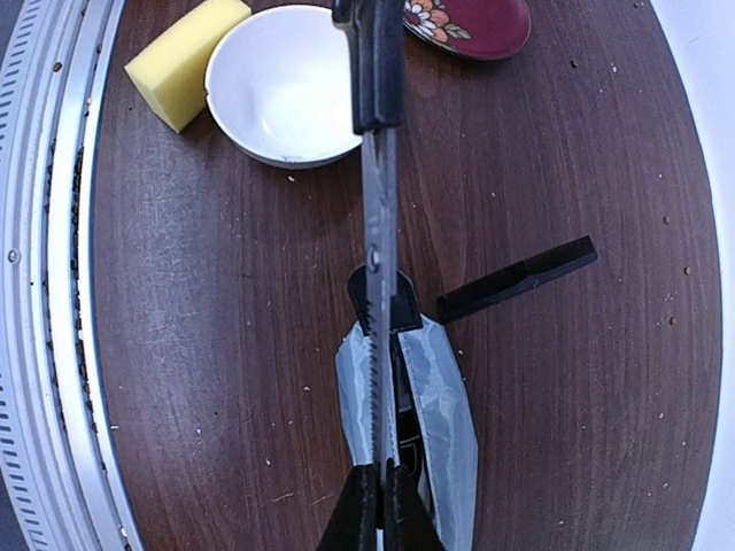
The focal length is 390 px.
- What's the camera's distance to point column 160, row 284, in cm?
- Somewhere near 25 cm.
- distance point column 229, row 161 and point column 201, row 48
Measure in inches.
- The distance is about 3 in.
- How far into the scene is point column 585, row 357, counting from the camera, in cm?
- Point column 585, row 357 sits about 32 cm away.
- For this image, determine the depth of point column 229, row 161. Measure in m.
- The depth is 0.26 m.
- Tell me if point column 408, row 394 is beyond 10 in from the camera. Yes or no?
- no
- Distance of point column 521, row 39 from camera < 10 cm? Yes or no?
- no
